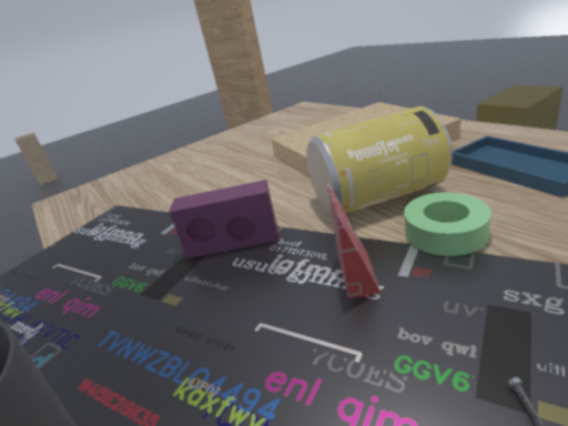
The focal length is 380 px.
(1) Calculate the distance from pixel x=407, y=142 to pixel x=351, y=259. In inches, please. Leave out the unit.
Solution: 5
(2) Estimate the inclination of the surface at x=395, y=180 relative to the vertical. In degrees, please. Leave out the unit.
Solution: 8
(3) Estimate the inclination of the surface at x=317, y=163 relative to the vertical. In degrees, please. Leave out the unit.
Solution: 0
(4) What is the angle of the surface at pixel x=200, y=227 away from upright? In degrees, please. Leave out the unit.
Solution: 0
